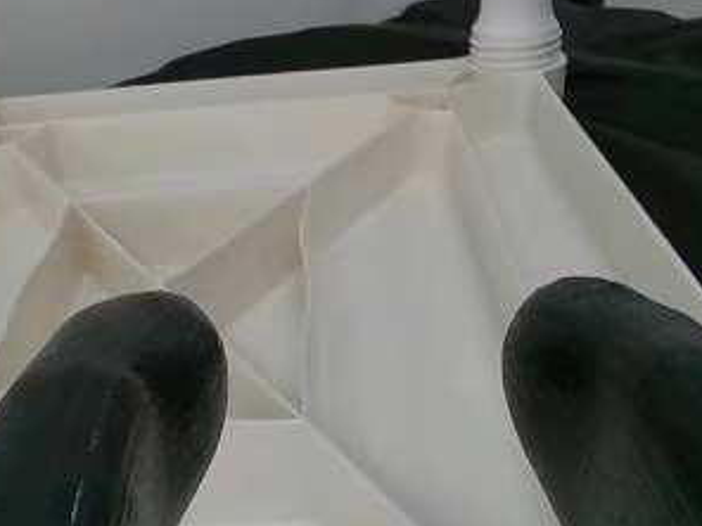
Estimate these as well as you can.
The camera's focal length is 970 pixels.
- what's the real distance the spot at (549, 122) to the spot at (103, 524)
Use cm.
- 40.8 centimetres
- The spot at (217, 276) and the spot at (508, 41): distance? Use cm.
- 25.5 centimetres
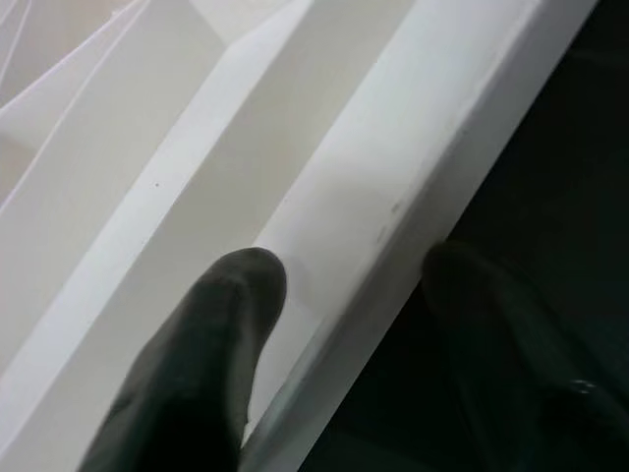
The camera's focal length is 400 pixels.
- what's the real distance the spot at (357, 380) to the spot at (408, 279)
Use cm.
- 2.8 centimetres
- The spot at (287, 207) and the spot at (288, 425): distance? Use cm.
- 8.3 centimetres
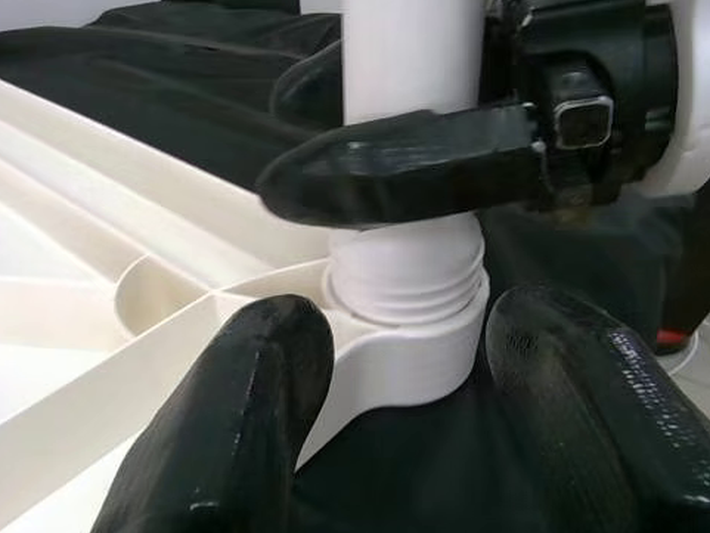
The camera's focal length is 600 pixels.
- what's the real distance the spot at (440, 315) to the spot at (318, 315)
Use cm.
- 10.5 centimetres
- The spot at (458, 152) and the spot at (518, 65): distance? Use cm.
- 2.5 centimetres
